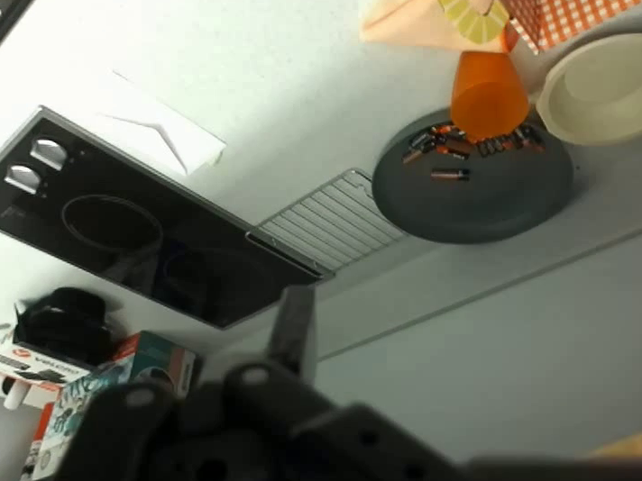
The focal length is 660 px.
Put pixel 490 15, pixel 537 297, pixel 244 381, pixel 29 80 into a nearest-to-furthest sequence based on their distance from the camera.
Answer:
pixel 244 381, pixel 490 15, pixel 29 80, pixel 537 297

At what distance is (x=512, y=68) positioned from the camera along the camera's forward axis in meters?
0.675

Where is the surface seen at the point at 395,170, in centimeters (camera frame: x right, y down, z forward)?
(9.5, -8.9, 83.8)

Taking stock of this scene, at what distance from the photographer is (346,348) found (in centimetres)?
109.2

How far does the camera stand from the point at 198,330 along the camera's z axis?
50.74 inches

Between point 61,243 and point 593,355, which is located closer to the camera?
point 593,355

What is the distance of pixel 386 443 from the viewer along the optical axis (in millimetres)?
91

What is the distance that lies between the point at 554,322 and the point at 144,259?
0.639 meters

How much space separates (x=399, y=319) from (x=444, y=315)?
84 mm

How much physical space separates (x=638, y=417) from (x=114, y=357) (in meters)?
0.961

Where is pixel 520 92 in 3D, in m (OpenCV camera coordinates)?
(0.203, -0.151, 0.657)

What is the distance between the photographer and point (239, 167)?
0.887 meters

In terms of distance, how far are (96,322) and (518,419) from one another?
2.568 ft

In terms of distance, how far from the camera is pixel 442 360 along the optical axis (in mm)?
936

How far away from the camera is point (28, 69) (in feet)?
2.535

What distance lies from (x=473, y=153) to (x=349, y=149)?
15.7 centimetres

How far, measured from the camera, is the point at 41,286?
1.192 metres

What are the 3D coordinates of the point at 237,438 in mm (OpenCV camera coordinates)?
(-14, 33, 113)

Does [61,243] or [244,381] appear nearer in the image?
[244,381]

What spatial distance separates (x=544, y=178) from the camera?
2.741 feet

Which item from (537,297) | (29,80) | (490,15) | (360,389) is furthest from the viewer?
(360,389)

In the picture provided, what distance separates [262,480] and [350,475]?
33mm

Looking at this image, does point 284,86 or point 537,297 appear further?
point 537,297
